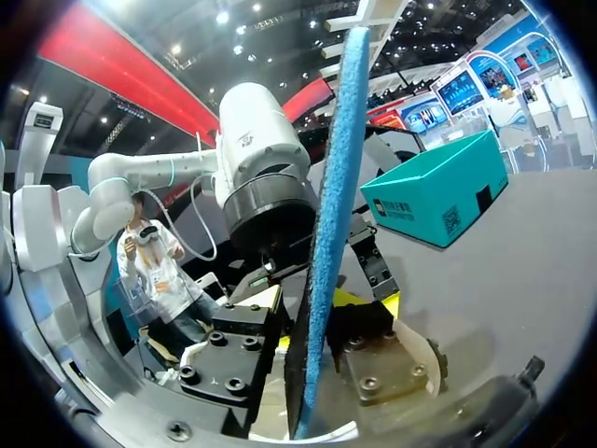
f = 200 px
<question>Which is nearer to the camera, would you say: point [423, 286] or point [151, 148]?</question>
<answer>Point [423, 286] is closest.</answer>
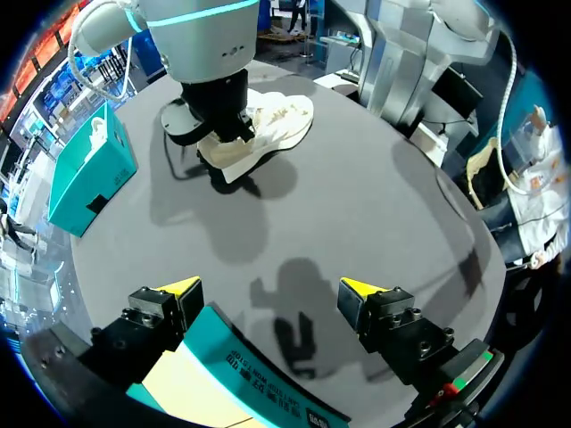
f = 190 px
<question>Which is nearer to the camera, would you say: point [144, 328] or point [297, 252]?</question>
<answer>Point [144, 328] is closest.</answer>
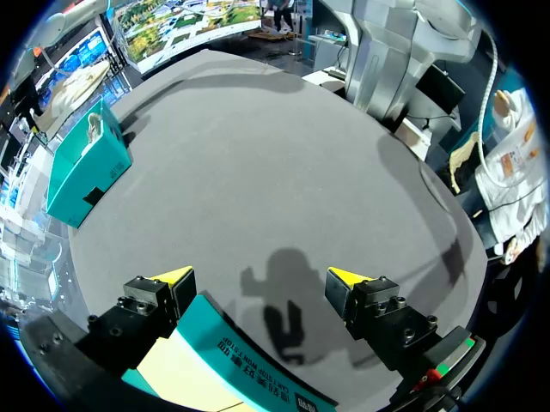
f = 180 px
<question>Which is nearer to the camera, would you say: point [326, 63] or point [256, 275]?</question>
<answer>Point [256, 275] is closest.</answer>
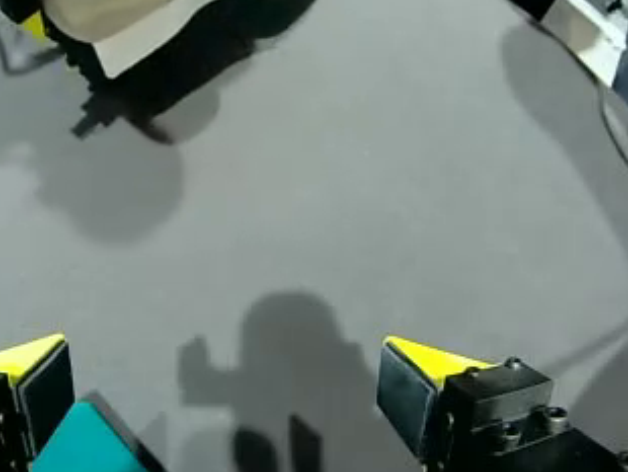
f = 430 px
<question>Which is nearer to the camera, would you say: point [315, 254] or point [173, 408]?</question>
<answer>Point [173, 408] is closest.</answer>
